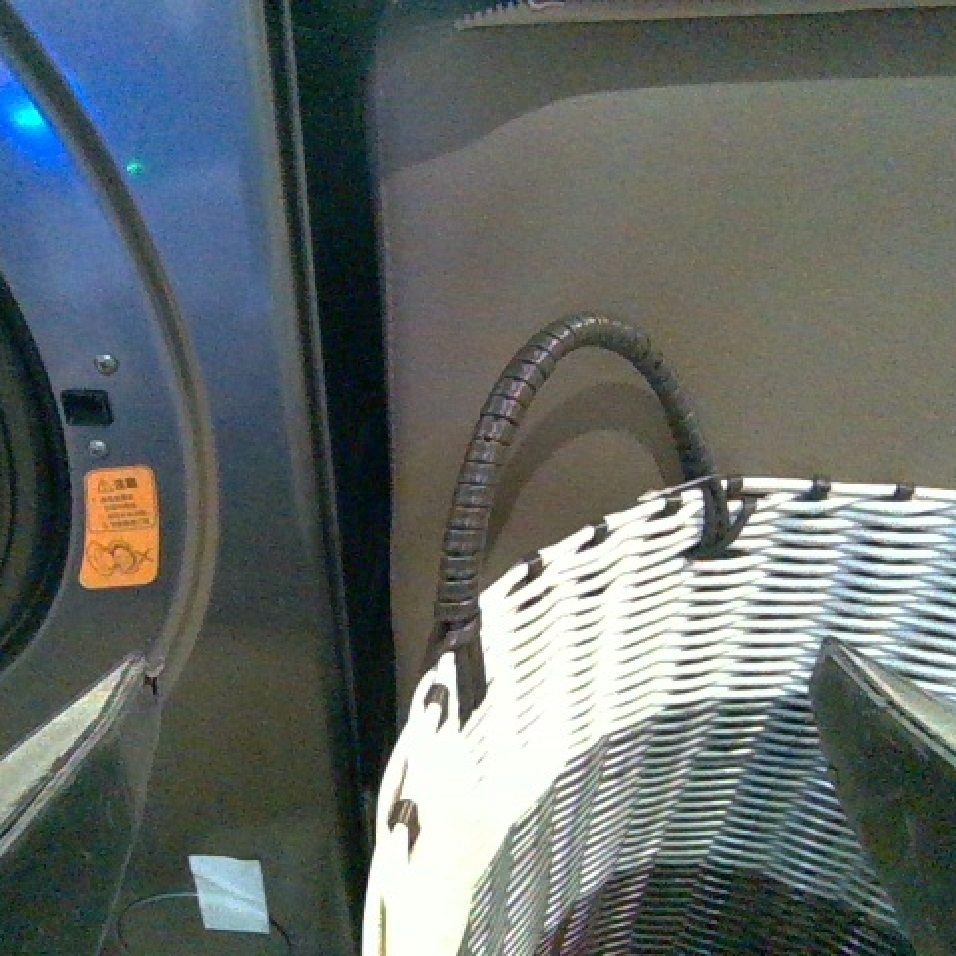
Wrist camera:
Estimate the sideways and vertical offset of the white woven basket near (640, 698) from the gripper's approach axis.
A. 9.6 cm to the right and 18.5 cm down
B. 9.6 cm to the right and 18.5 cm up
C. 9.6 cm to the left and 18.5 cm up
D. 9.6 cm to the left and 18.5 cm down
A
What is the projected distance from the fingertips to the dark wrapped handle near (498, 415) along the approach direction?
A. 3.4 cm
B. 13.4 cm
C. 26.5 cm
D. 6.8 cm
B
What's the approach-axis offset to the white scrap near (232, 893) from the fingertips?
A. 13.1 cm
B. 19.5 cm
B
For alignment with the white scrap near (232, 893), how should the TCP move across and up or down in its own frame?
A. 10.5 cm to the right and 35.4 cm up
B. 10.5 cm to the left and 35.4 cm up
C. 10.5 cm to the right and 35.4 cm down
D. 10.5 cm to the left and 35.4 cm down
D
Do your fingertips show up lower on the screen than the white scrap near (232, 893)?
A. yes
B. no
B
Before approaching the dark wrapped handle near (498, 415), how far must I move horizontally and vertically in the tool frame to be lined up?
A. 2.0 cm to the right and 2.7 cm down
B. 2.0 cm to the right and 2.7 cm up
A
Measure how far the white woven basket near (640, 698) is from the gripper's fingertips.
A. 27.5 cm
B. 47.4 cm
A
